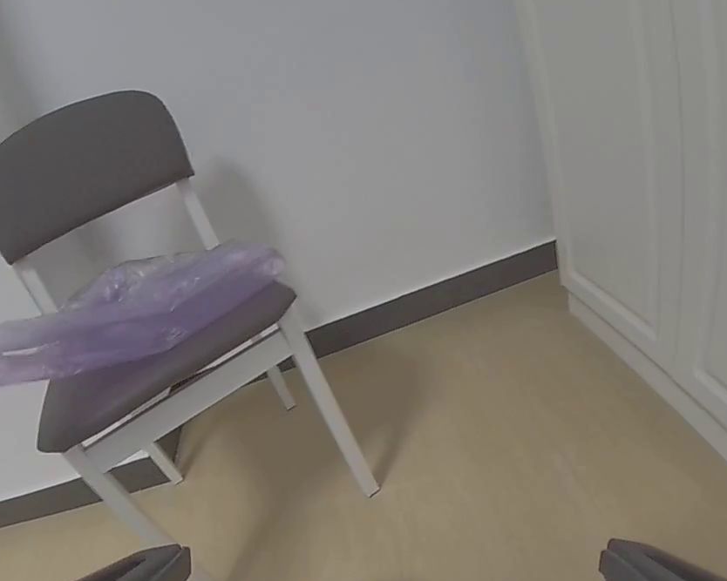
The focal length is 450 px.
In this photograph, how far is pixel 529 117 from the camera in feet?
3.47

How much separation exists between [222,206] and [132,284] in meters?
0.40

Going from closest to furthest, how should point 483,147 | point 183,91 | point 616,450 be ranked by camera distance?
point 616,450, point 183,91, point 483,147

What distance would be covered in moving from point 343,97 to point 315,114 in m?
0.07

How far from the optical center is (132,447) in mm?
535

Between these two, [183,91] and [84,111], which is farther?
[183,91]

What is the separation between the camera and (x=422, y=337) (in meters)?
1.17

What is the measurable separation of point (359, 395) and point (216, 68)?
80.4 centimetres

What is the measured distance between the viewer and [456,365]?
1033mm

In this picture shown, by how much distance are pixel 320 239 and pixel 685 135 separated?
816mm

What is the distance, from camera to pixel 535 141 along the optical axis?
1.08 meters

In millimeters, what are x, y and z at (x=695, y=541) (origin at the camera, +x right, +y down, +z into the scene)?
(484, 360, 498)

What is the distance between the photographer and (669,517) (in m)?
0.55

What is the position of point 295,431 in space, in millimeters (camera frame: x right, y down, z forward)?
(-160, 324, 1007)

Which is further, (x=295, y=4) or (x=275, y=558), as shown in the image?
(x=295, y=4)

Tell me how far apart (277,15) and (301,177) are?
36.4cm

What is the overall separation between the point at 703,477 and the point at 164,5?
1.36 metres

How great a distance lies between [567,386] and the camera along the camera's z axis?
0.86 meters

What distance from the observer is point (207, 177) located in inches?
39.67

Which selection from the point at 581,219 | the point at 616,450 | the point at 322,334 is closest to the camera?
the point at 616,450

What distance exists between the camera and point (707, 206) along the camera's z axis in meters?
0.49

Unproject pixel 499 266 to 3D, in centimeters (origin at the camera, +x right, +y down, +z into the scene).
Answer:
(37.3, -7.0, 121.4)

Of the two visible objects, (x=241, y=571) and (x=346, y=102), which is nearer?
(x=241, y=571)
